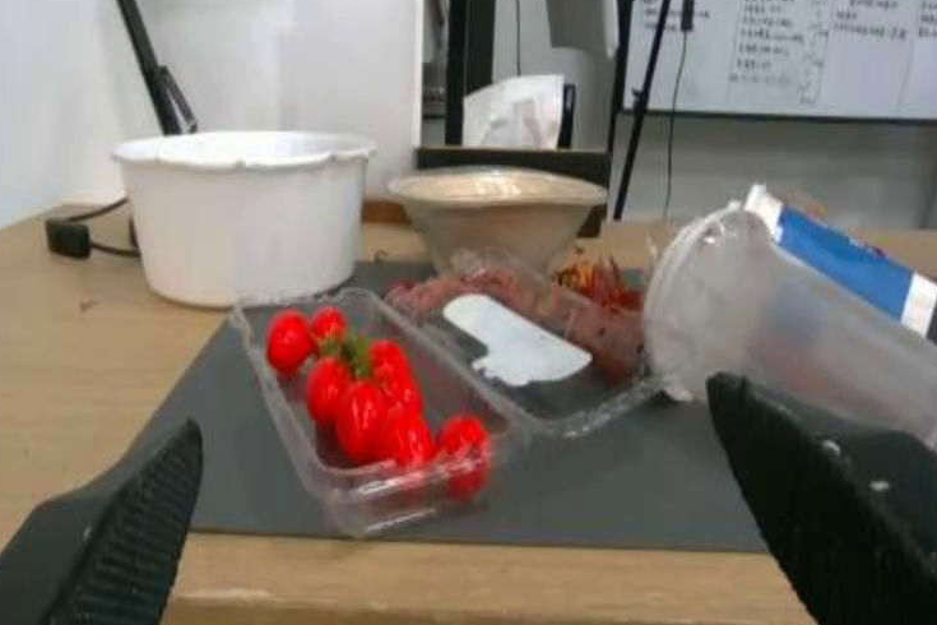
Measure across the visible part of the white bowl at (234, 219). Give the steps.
Actual size ≈ 17.7 cm
Edge pixels: (134, 219), (360, 219)
Size in pixels = 360 − 134 = 226 px
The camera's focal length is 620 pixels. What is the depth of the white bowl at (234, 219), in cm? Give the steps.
Depth = focal length × actual size ÷ size in pixels = 620 × 17.7 ÷ 226 = 48.6 cm
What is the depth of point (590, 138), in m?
2.668
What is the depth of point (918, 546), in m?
0.074
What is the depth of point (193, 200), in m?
0.446
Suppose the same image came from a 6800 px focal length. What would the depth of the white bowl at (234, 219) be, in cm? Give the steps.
Depth = focal length × actual size ÷ size in pixels = 6800 × 17.7 ÷ 226 = 532.6 cm
